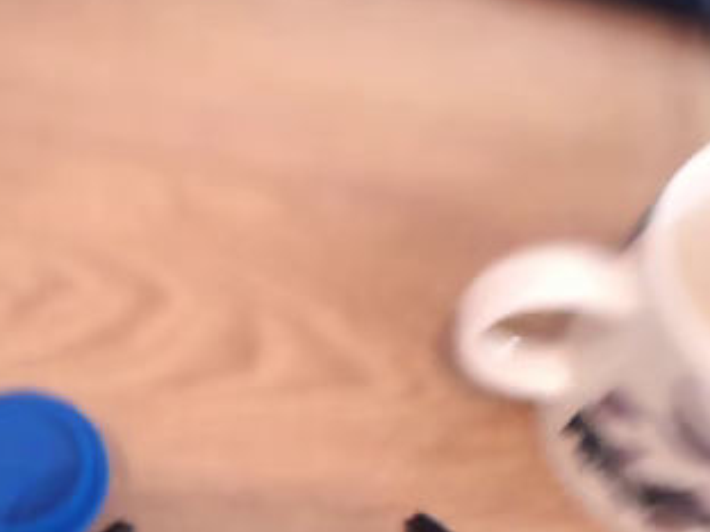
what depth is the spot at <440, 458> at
282 mm

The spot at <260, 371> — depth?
284 mm

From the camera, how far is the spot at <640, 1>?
397 mm

